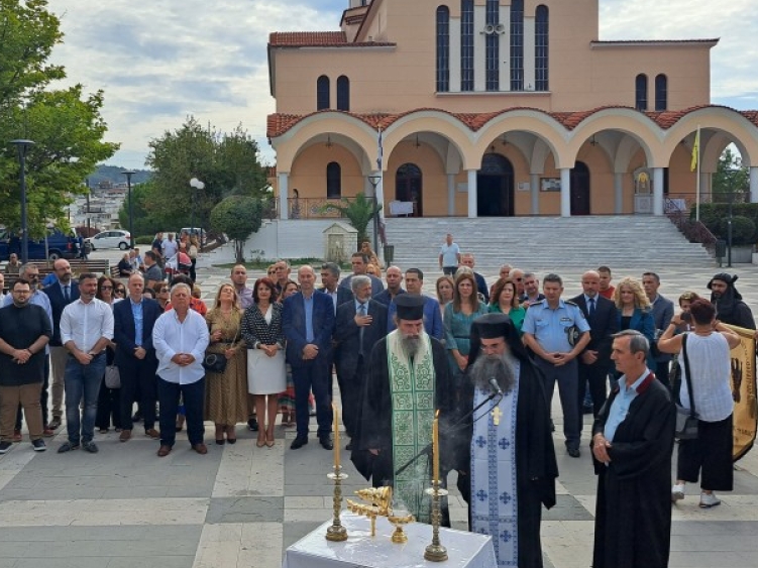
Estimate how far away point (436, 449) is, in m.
3.627
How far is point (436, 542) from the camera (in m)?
3.488
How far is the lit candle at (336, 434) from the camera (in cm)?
374.5
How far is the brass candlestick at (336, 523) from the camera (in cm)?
368.4
